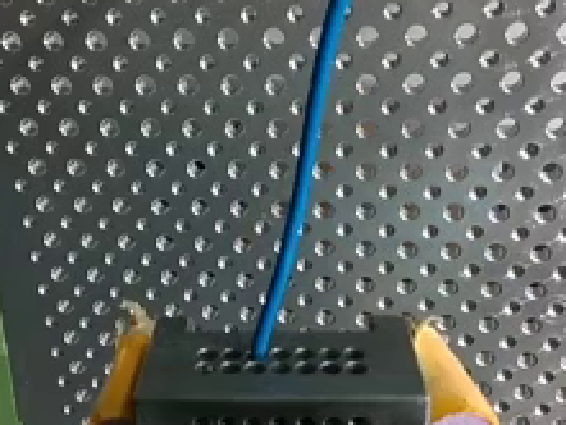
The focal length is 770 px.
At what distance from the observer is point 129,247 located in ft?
1.287

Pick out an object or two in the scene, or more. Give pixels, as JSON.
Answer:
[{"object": "black connector", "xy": [280, 390]}]

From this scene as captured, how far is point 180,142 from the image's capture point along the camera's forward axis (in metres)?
0.362

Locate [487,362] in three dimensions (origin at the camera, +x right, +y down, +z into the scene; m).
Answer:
(0.104, 0.076, 0.392)

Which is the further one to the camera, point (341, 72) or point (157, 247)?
point (157, 247)

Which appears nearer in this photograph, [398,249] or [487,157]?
[487,157]

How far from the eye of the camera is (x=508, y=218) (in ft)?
1.167

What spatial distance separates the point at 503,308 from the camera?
0.376m

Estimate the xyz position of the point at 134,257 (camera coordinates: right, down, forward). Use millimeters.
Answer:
(-76, 23, 393)

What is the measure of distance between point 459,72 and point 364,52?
0.041 meters

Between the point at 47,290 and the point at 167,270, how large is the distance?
72 millimetres

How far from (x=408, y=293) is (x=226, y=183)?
10.5cm

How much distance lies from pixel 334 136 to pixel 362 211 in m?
0.041

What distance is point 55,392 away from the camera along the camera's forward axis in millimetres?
439

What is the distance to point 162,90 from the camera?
35.2 cm

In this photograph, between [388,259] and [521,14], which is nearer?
[521,14]

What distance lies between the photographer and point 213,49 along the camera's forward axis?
341 millimetres

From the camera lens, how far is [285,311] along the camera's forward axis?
0.396 meters
